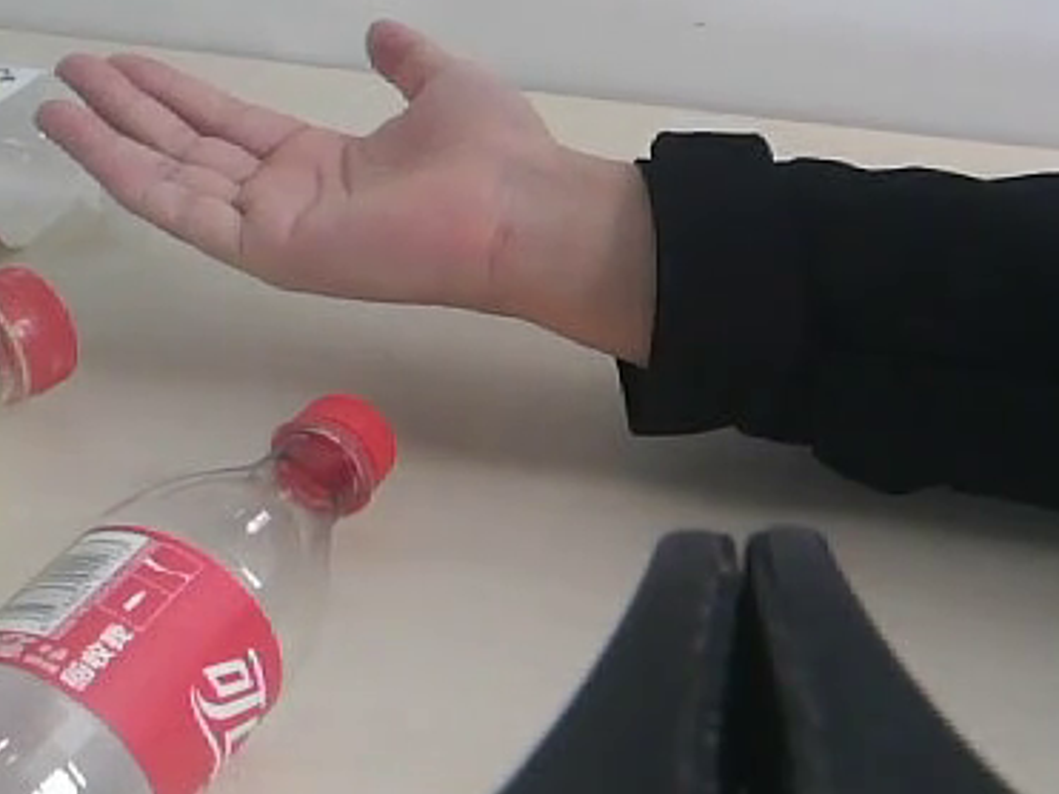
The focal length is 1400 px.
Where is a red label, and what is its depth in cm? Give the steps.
Location: (135, 624)
Edge pixels: (37, 575), (245, 739)
Size in pixels = sqrt((245 - 37)^2 + (739 - 575)^2) = 265 px
Physical size: about 6.0 cm
Depth = focal length * physical size / size in pixels = 1400 * 6.0 / 265 = 31.7 cm
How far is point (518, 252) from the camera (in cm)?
40.3
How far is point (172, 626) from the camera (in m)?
0.31
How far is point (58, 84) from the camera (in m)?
0.51
